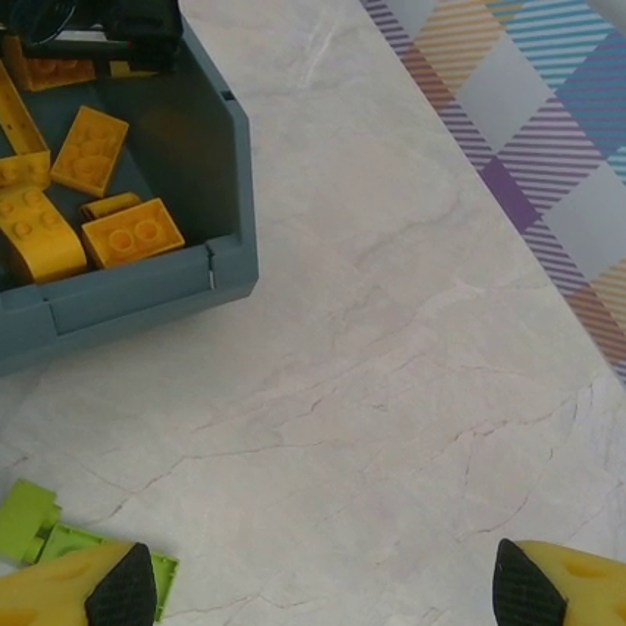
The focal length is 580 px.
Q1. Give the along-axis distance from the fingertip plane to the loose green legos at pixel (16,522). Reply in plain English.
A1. Close to 12.8 cm.

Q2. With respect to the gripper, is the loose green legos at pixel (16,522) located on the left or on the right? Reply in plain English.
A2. Left, no doubt.

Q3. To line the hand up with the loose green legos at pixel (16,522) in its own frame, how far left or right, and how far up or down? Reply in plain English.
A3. Go 13.5 cm left and 10.6 cm down.

